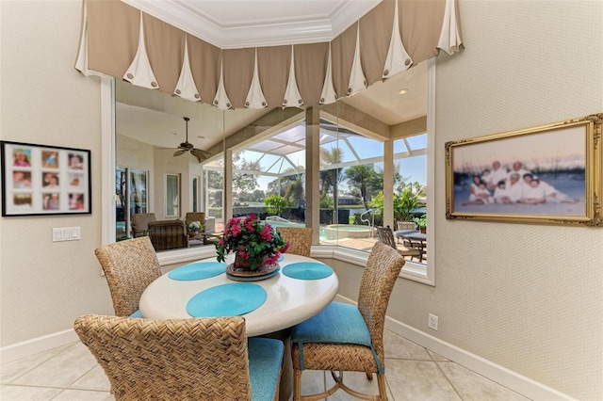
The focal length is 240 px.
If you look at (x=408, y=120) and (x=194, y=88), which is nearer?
(x=194, y=88)

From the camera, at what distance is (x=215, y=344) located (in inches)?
24.8

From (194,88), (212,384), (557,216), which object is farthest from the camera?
(194,88)

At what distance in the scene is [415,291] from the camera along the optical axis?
2.17 m

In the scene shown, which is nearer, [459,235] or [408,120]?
[459,235]

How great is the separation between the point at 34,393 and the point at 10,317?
2.43 ft

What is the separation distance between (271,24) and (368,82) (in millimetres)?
1358

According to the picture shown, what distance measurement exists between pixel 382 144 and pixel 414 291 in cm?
243

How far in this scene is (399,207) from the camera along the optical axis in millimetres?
3533

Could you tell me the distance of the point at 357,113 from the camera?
3.51 m

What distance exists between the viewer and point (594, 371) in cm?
137

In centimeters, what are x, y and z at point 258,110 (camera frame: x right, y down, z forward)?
(-59, -123, 324)

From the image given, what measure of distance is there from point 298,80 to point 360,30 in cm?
80

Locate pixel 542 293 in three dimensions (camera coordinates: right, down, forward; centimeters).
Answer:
(156, 60, 153)

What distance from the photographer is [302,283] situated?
1474mm

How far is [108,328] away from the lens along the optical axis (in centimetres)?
62

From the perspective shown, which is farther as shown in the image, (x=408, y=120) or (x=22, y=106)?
(x=408, y=120)

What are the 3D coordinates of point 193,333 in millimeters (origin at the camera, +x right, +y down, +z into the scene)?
(-282, 348, 617)

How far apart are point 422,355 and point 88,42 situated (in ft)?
12.9

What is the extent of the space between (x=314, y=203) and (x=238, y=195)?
1.28m

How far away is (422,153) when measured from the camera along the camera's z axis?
2965mm

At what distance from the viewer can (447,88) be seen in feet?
6.37

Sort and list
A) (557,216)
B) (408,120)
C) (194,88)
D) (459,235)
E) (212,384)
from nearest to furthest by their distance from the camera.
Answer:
1. (212,384)
2. (557,216)
3. (459,235)
4. (194,88)
5. (408,120)
